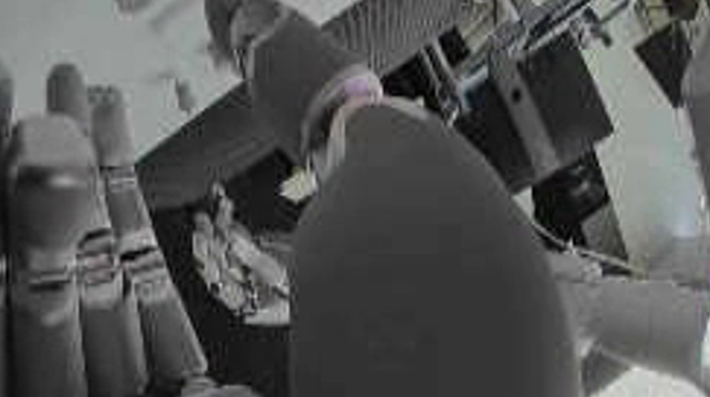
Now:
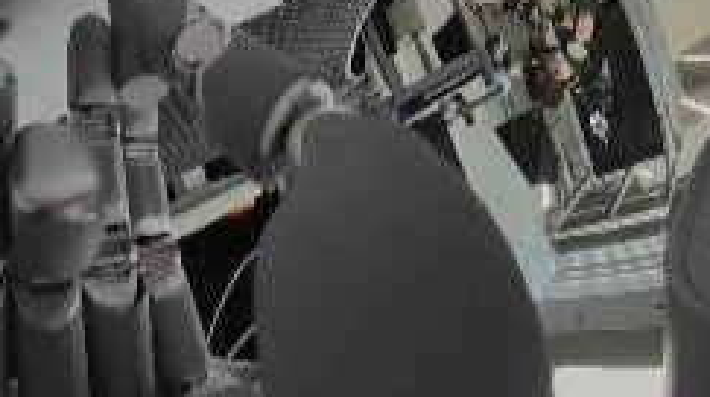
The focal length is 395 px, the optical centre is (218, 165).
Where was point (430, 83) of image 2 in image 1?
[558, 1]
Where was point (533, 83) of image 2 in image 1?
out of view
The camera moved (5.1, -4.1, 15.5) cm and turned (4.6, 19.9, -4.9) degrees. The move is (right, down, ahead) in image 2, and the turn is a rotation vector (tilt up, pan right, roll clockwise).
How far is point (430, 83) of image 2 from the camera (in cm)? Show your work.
In image 1: (558, 1)
Lens distortion: too large to triangulate
Estimated depth ≈ 111.2 cm
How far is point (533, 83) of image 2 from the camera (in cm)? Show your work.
In image 1: out of view, so can't triangulate
Estimated depth ≈ 228.7 cm
